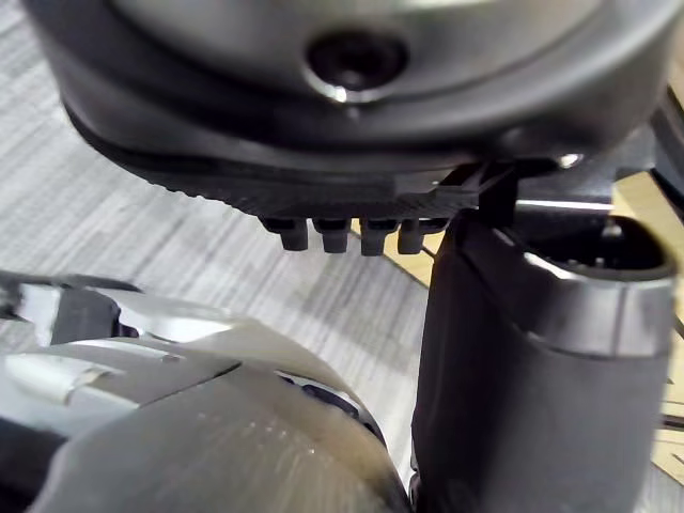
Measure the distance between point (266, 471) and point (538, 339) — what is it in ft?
0.20

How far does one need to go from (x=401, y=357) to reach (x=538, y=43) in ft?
2.62

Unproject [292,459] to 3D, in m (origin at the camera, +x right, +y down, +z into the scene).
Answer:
(-0.015, 0.044, 0.075)

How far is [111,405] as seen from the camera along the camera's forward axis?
7.0cm

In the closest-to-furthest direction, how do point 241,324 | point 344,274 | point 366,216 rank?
1. point 366,216
2. point 241,324
3. point 344,274

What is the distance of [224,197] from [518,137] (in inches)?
2.32

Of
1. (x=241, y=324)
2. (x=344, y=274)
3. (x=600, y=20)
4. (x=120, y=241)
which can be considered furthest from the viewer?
(x=344, y=274)

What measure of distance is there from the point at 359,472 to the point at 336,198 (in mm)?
69

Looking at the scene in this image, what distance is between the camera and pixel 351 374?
732mm

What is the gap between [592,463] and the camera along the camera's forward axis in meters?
0.05

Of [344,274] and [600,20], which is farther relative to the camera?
[344,274]

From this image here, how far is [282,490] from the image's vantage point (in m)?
0.07

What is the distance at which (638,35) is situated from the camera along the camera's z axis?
0.04 meters

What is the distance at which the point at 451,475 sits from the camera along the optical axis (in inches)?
2.39

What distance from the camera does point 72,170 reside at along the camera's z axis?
510mm

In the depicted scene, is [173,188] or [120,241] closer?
[173,188]

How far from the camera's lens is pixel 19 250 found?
473 mm

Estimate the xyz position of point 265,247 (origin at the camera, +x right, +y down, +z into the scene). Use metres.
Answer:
(-0.186, -0.055, 0.653)

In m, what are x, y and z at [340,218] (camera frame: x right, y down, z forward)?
(-0.004, -0.016, 0.089)

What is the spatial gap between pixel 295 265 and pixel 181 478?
0.64 metres

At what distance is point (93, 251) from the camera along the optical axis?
0.51 metres

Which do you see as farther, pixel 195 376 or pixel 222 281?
pixel 222 281

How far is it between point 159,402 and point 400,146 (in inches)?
3.09
